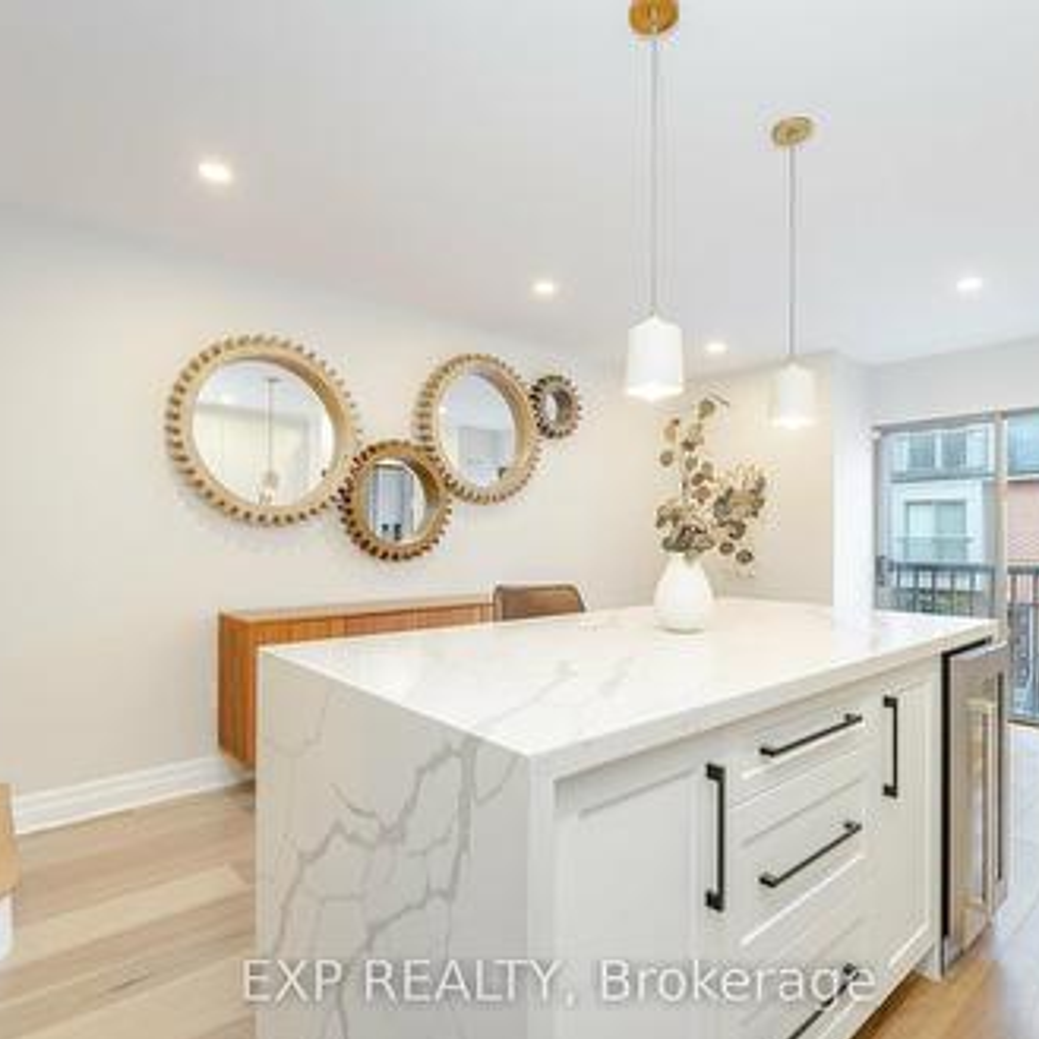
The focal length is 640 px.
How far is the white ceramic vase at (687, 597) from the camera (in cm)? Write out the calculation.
Opposite edges: (683, 552), (683, 632)
True size: about 23.2 cm
Size in pixels = 632 - 552 = 80 px
Depth = focal length * true size / size in pixels = 640 * 23.2 / 80 = 185.6 cm
